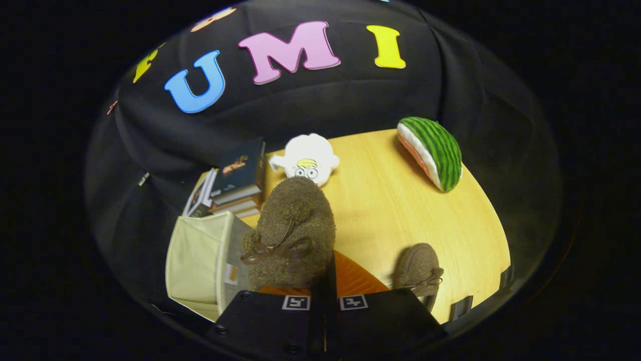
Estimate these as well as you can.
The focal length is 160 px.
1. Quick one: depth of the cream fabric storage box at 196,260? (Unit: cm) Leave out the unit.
29.1
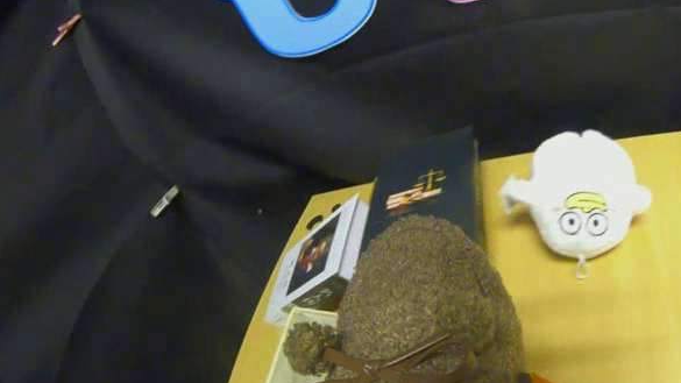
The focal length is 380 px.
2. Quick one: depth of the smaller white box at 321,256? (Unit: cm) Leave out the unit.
58.7
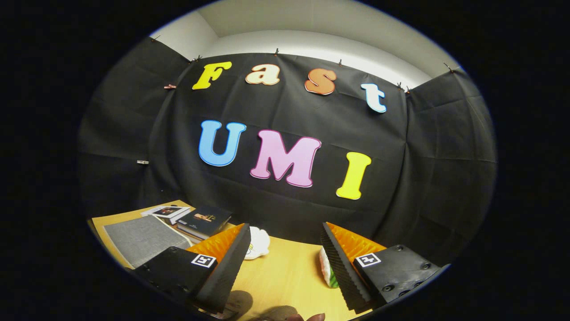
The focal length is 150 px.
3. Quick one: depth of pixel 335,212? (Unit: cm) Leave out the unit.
86.0
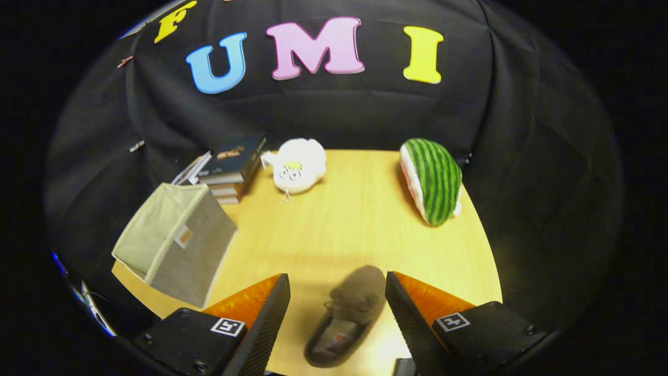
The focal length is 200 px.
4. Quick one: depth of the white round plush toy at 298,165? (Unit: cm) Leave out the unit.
54.1
